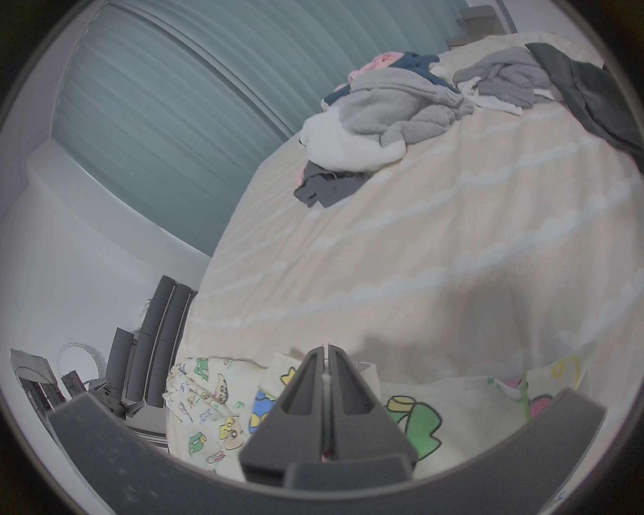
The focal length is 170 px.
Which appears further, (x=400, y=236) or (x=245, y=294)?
(x=245, y=294)

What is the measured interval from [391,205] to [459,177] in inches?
3.04

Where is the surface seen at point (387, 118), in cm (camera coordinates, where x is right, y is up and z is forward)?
(9.0, 19.1, 19.1)

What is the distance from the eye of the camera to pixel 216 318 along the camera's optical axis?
1.044 ft

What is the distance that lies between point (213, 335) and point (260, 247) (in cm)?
20.3

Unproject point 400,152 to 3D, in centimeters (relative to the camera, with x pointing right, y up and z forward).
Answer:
(10.2, 13.6, 19.2)

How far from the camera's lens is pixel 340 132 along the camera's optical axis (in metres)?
0.203

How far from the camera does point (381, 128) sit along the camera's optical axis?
0.637 feet

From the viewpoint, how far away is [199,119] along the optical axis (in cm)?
83.9

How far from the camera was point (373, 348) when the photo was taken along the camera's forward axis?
11.8 cm

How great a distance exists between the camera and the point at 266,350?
18.3cm

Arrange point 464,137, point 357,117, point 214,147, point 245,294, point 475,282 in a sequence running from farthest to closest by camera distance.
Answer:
point 214,147 → point 245,294 → point 357,117 → point 464,137 → point 475,282

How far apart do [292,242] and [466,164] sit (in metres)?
0.245

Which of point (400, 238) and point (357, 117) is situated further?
point (357, 117)

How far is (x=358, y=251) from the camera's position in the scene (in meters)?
0.174

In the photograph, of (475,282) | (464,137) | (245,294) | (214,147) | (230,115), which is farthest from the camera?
(214,147)

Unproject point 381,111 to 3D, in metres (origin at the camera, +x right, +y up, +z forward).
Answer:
(0.082, 0.203, 0.189)

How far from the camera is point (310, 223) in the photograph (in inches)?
10.20

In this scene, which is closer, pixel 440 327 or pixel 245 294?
pixel 440 327

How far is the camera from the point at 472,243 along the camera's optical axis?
0.348 ft

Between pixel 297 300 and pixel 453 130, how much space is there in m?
0.299

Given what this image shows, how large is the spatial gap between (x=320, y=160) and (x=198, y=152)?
138.9cm

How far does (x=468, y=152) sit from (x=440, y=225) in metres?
0.110
